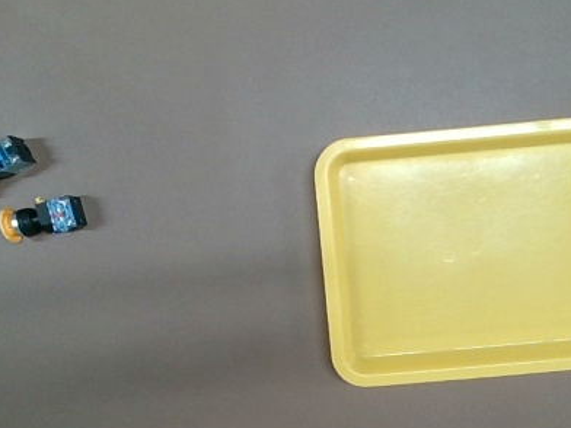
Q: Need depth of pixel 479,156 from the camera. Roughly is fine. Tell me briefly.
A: 0.60 m from the camera.
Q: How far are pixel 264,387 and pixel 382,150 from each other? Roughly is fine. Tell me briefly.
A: Straight line: 0.29 m.
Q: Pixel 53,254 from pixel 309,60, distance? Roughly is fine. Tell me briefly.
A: Best guess: 0.35 m.
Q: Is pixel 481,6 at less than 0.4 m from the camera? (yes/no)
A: No
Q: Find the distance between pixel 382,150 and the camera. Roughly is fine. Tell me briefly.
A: Roughly 0.59 m.
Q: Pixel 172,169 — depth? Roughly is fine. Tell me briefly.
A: 0.63 m or so.
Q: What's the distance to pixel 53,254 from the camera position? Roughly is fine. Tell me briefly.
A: Maybe 0.64 m.
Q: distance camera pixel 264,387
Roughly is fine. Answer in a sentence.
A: I'd estimate 0.63 m.
